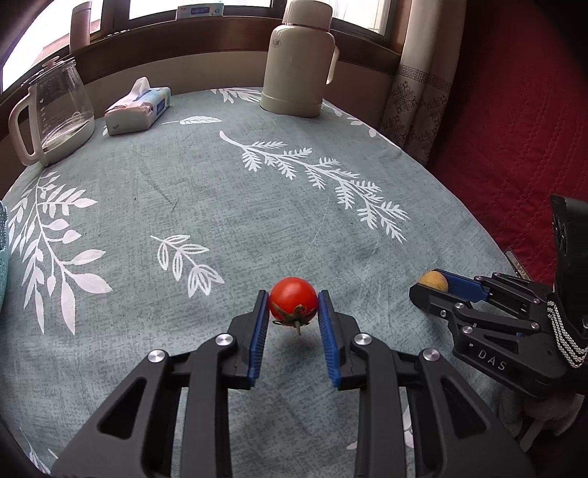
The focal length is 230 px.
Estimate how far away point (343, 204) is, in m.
0.23
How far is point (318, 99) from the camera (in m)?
0.38
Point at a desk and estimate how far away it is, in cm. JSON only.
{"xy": [221, 206], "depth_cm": 19.9}
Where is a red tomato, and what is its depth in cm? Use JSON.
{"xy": [293, 299], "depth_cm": 11.2}
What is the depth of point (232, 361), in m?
0.07
